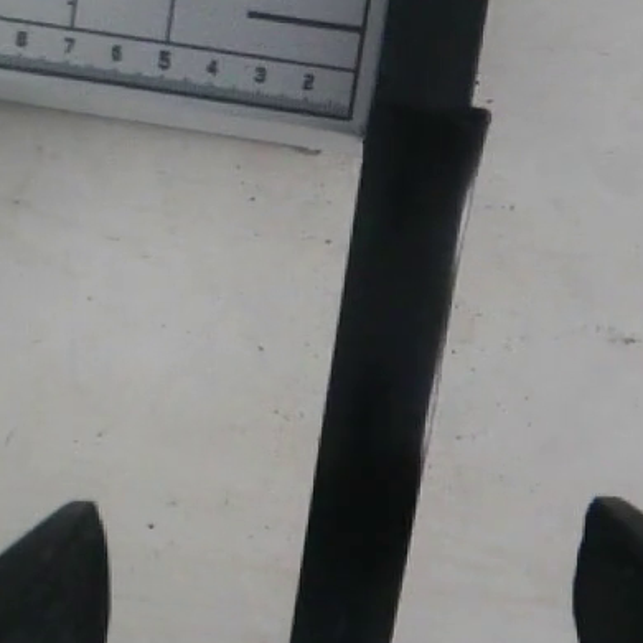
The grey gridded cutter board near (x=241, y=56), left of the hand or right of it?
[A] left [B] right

[A]

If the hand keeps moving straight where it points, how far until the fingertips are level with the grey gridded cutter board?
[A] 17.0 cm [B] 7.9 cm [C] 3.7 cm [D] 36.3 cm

[B]

